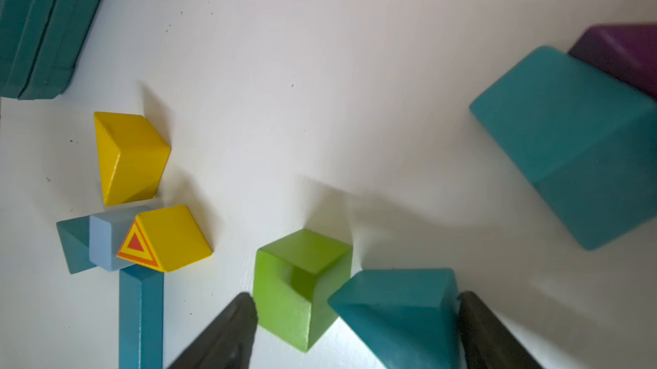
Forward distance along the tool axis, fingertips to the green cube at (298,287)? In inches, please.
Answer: 0.3 inches.
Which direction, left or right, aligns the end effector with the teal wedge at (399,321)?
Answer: Right.
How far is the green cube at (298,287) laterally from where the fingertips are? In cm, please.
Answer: Left by 2.0 centimeters.
